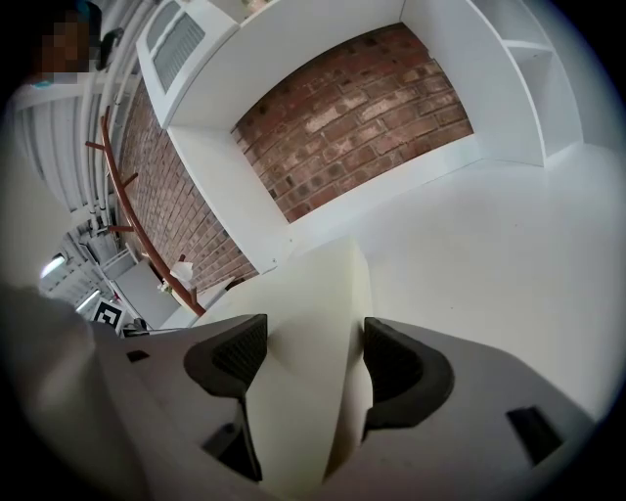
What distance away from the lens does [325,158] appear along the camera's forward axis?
1.553 feet

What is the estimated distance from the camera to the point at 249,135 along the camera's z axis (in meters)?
0.481

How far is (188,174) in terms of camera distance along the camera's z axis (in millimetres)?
629

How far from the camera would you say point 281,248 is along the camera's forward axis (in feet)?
1.527

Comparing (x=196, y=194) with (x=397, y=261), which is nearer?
(x=397, y=261)

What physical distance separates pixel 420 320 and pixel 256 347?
15.8cm

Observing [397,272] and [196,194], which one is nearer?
[397,272]

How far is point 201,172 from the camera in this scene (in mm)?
294

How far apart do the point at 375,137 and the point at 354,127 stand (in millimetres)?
74

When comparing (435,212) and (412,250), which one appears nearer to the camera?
(412,250)

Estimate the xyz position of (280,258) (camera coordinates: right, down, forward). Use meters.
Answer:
(-0.104, 0.042, 0.446)

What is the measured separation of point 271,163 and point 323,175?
211mm

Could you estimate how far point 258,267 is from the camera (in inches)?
14.27

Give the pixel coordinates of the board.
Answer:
(313, 313)

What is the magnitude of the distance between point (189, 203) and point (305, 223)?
768 mm

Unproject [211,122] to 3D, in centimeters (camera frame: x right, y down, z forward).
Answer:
(-32.1, -38.3, 32.9)

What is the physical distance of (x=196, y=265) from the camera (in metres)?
1.008

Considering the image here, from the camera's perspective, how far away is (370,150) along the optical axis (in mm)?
426
